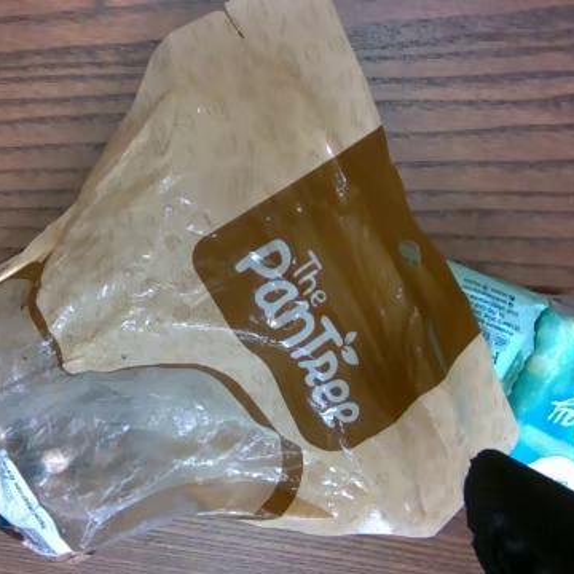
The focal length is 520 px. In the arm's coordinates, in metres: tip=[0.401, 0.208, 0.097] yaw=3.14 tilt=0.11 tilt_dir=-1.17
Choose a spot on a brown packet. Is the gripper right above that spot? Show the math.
Brown packet: at (214, 359)
Going straight down, the gripper lands at: (226, 359)
Offset right in the image ≈ -0.003 m
Offset up in the image ≈ -0.001 m
Image right, in the arm's axes = (cos(yaw), sin(yaw)) = (cos(3.14), sin(3.14)) = (-1.000, 0.002)
Image up, in the arm's axes = (-sin(yaw), cos(yaw)) = (-0.002, -1.000)
Move = offset right · image right + offset up · image up = -0.003 · (-1.000, 0.002) + (-0.001) · (-0.002, -1.000) = (0.003, 0.001) m
Goal = tip + move = (0.401, 0.208) + (0.003, 0.001) = (0.404, 0.209) m
Distance to move = √(0.003² + 0.001²) = 0.003 m
Lined up (within 0.02 m)? 0.003 < 0.02, so yes
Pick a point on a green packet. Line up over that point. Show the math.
Green packet: at (507, 308)
Going straight down, the gripper lands at: (226, 359)
Offset right in the image ≈ 0.085 m
Offset up in the image ≈ 0.007 m
Image right, in the arm's axes = (cos(yaw), sin(yaw)) = (cos(3.14), sin(3.14)) = (-1.000, 0.002)
Image up, in the arm's axes = (-sin(yaw), cos(yaw)) = (-0.002, -1.000)
Move = offset right · image right + offset up · image up = 0.085 · (-1.000, 0.002) + 0.007 · (-0.002, -1.000) = (-0.085, -0.007) m
Goal = tip + move = (0.401, 0.208) + (-0.085, -0.007) = (0.316, 0.201) m
Distance to move = √((-0.085)² + (-0.007)²) = 0.085 m
Lined up to begin with (within 0.02 m)? 0.085 ≥ 0.02, so no
